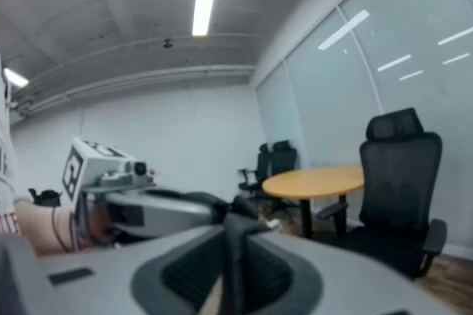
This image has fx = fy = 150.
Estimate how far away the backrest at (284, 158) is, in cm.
234.6
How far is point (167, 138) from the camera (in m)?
2.73
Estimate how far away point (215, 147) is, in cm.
290.5
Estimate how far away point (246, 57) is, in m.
2.97
